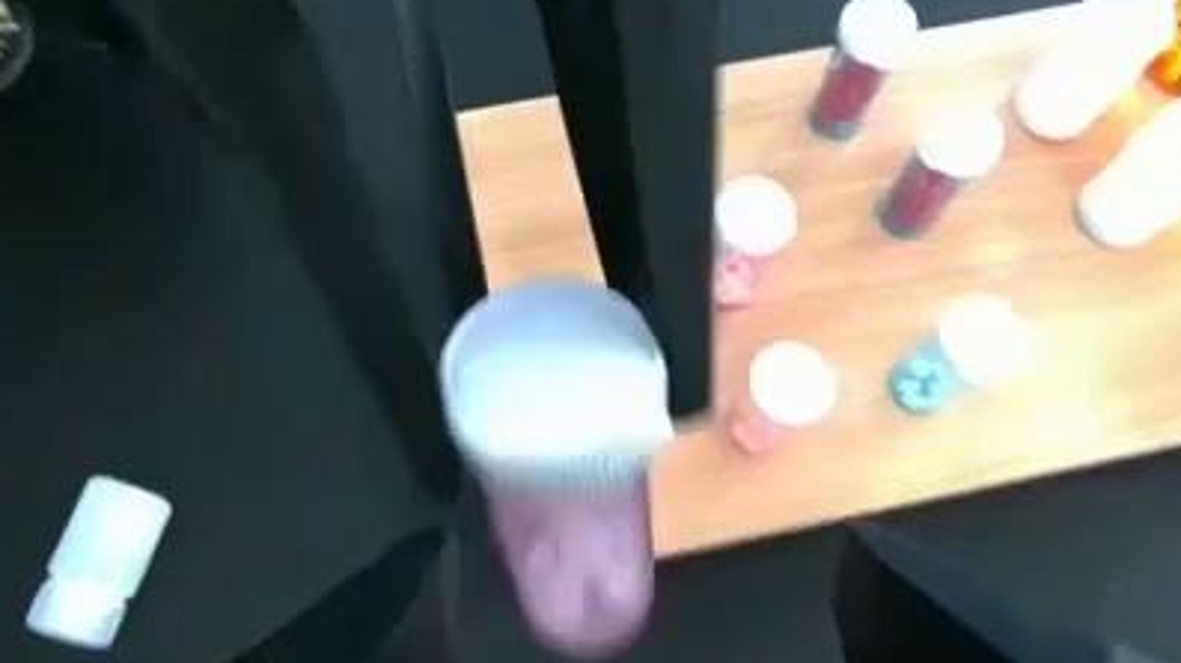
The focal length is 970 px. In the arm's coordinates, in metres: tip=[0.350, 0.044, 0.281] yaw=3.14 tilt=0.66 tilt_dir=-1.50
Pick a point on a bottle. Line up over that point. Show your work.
Bottle: pixel (581, 566)
Where the gripper would land: (667, 593)
Error right in the picture ≈ -0.011 m
Error up in the picture ≈ 0.002 m
Picture right, in the arm's axes = (cos(yaw), sin(yaw)) = (cos(3.14), sin(3.14)) = (-1.000, 0.002)
Picture up, in the arm's axes = (-sin(yaw), cos(yaw)) = (-0.002, -1.000)
Move = error right * picture right + error up * picture up = -0.011 * (-1.000, 0.002) + 0.002 * (-0.002, -1.000) = (0.011, -0.002) m
Target = tip + move = (0.350, 0.044) + (0.011, -0.002) = (0.361, 0.042) m
Length of the move = sqrt(0.011^2 + (-0.002)^2) = 0.011 m
Lined up before moving (within 0.02 m)? 0.011 < 0.02, so yes
